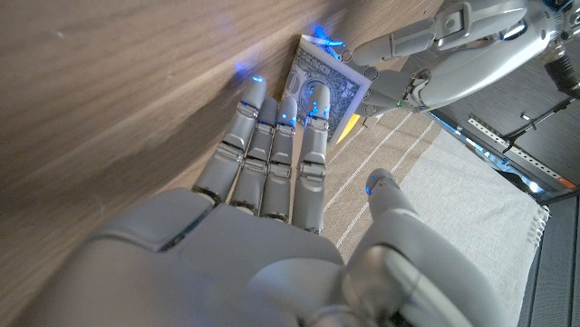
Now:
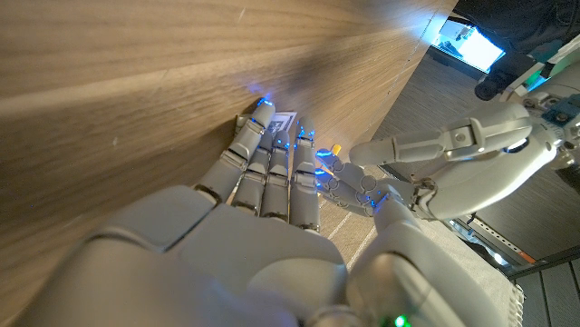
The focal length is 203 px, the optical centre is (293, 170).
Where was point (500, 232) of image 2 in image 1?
[540, 158]
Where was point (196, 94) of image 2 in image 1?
[272, 52]
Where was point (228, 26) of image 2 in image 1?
out of view
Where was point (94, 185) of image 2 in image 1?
[221, 123]
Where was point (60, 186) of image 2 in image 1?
[209, 123]
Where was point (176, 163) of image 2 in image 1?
hidden
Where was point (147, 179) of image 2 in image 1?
hidden
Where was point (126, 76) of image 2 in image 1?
[242, 48]
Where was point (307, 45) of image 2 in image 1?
out of view
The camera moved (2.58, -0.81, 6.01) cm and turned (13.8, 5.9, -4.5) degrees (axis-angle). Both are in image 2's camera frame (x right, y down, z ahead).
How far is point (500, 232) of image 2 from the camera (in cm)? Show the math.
In image 1: (540, 158)
Lens distortion: small
With the camera's turn undone = (540, 158) rotated by (-13.8, -5.9, 4.5) degrees = (497, 223)
Parallax in y = 223 - 232 = -9 px, too small to triangulate
Depth ≈ 193.9 cm
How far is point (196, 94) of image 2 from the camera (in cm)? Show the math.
In image 1: (272, 52)
Lens distortion: small, but non-square pixels can throw off triangulation
Depth ≈ 11.3 cm
